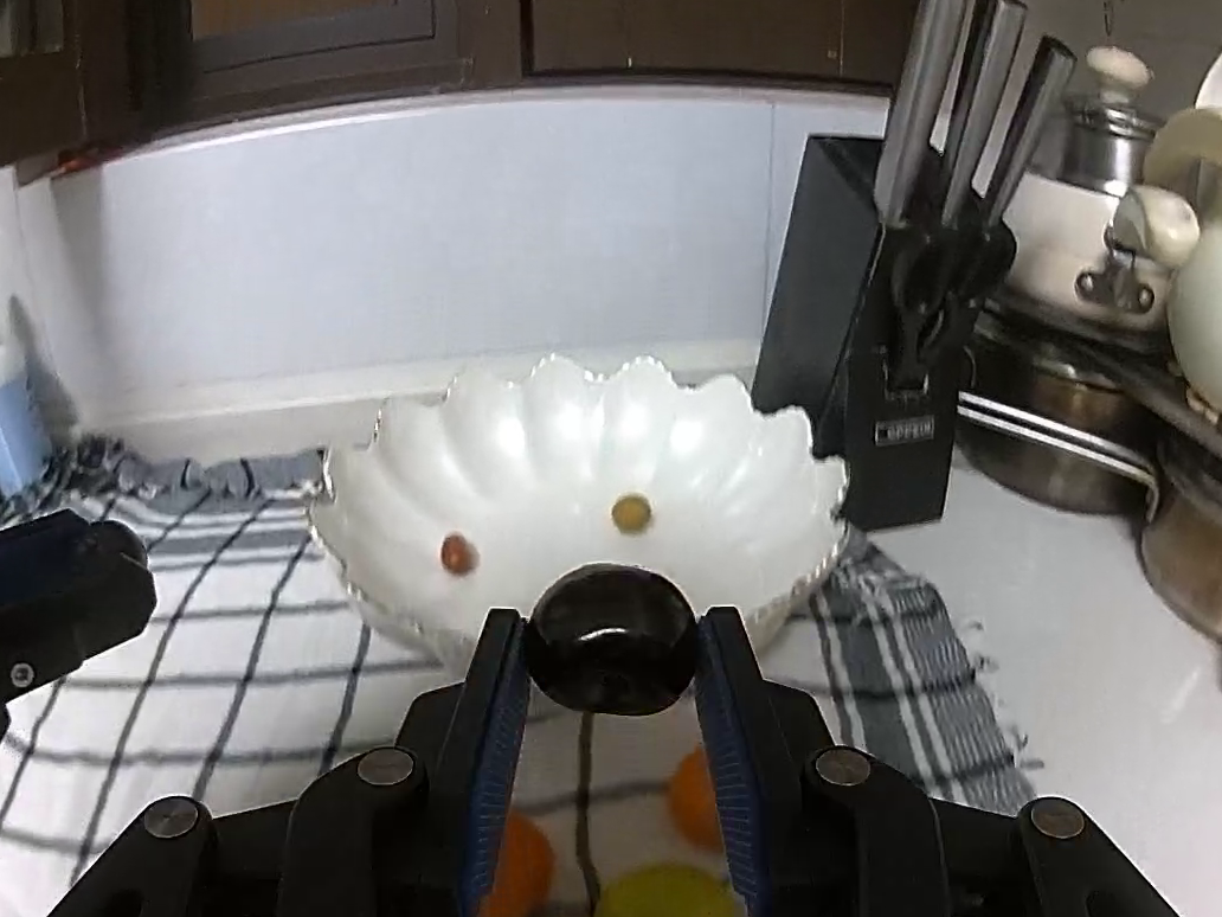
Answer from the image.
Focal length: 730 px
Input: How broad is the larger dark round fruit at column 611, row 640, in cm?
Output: Around 2.8 centimetres across.
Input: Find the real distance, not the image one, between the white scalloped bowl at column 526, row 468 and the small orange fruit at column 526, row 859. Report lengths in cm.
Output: Straight line: 28.8 centimetres.
